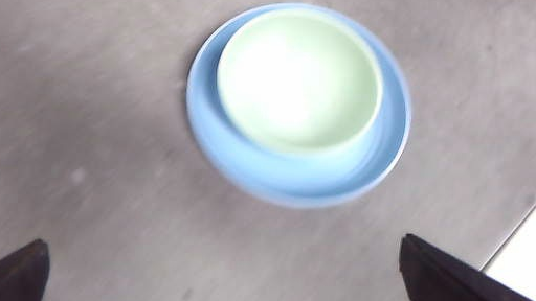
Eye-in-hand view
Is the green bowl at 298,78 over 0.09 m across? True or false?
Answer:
true
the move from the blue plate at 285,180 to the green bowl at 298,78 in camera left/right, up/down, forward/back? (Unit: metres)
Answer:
0.018 m right / 0.094 m up / 0.043 m forward
